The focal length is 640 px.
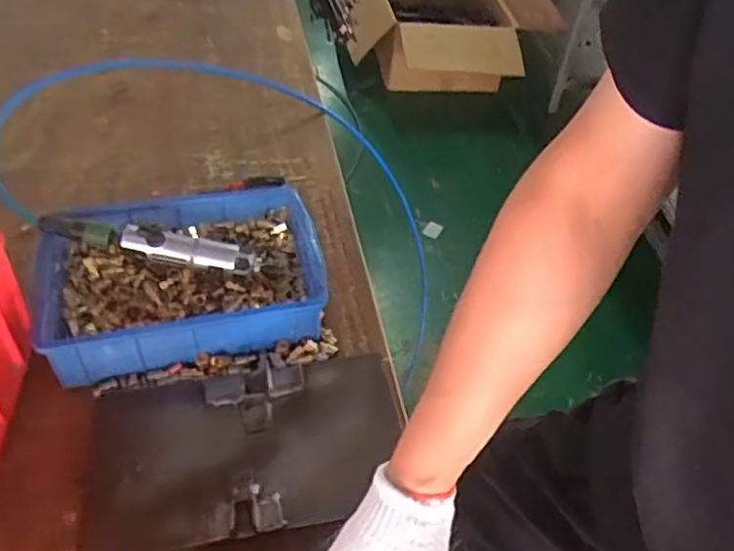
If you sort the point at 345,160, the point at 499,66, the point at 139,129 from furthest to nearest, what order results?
the point at 499,66 → the point at 345,160 → the point at 139,129

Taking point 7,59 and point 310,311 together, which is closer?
point 310,311

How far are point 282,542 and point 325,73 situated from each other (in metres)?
2.418

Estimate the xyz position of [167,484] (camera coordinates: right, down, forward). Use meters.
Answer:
(-0.188, 0.197, 0.621)

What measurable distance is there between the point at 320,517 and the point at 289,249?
323 mm

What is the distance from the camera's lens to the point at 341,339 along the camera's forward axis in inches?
30.05

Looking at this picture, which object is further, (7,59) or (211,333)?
(7,59)

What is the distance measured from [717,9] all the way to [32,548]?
2.166 feet

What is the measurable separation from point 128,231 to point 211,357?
17.3 centimetres

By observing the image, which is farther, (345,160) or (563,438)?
(345,160)

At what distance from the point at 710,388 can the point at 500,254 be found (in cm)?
17.0

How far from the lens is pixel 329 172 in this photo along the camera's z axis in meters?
0.985

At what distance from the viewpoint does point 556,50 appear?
2586mm

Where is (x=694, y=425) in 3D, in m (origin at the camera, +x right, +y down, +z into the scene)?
(0.167, 0.076, 0.317)

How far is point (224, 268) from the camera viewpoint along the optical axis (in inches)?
29.47

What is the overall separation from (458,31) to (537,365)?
7.188ft

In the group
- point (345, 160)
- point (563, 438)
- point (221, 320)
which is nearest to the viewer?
point (563, 438)

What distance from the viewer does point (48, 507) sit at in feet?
2.034

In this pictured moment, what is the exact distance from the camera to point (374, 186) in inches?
77.29

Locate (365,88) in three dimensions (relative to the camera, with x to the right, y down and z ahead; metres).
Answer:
(-0.005, -0.725, 2.456)

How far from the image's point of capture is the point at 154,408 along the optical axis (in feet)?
2.238

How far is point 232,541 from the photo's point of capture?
58.0 cm

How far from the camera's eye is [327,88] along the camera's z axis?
2.702m
